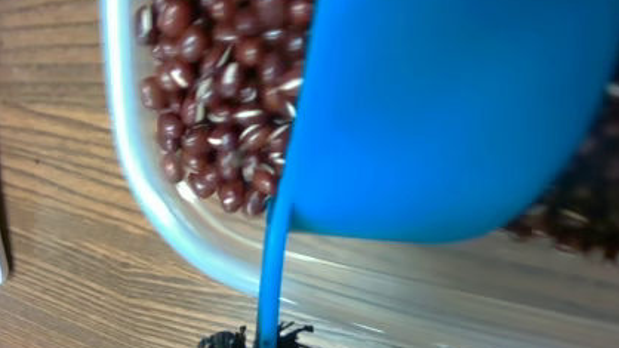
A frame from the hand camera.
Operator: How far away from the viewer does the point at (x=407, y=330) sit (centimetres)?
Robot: 18.4 centimetres.
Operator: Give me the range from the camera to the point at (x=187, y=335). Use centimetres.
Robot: 22.5 centimetres.
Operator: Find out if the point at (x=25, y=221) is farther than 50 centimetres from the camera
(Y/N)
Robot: N.
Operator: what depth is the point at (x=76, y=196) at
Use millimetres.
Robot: 227 millimetres.
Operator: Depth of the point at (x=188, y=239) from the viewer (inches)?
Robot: 4.6 inches.
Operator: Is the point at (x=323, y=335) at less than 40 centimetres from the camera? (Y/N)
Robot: Y.
